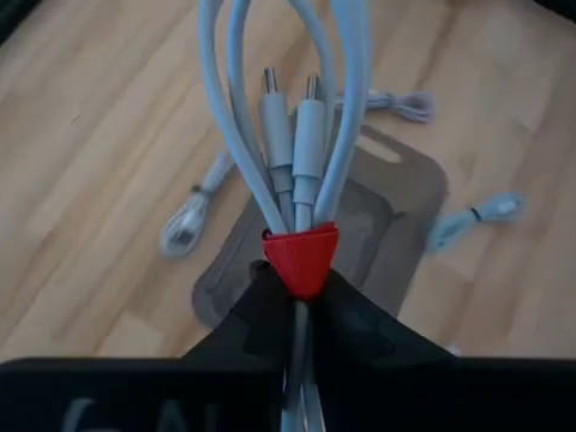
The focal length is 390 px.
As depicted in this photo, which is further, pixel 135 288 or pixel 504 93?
pixel 504 93

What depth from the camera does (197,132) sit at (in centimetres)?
38.7

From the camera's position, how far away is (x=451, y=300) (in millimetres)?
387

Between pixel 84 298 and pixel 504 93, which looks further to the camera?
pixel 504 93

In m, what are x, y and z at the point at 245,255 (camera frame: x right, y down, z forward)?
(-0.041, 0.037, 0.362)

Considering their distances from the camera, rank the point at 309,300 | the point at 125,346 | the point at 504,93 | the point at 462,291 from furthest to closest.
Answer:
the point at 504,93
the point at 462,291
the point at 125,346
the point at 309,300

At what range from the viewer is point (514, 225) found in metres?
0.421

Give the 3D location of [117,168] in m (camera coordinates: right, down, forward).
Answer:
(-0.165, -0.046, 0.364)

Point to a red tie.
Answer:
(301, 259)

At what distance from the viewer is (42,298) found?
0.323 m

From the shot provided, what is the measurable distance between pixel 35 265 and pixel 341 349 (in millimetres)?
348

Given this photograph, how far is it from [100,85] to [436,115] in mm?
360

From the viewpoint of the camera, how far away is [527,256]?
413mm

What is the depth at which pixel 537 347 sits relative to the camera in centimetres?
38.9

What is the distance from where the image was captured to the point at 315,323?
0.293 feet

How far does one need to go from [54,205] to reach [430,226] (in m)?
0.365

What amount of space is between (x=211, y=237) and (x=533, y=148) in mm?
371

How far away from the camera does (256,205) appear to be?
377mm
